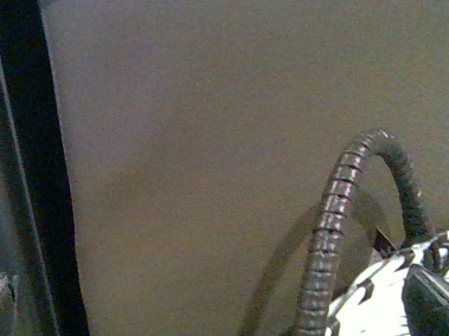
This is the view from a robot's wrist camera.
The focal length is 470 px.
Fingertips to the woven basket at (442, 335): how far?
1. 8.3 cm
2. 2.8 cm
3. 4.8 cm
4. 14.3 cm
3.
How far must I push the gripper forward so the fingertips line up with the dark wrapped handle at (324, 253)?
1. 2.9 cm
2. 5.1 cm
2.
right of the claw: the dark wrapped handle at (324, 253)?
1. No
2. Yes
2.
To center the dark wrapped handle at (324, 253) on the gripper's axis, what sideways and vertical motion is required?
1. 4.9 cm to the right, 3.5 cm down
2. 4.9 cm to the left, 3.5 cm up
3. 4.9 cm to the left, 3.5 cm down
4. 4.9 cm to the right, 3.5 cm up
1.
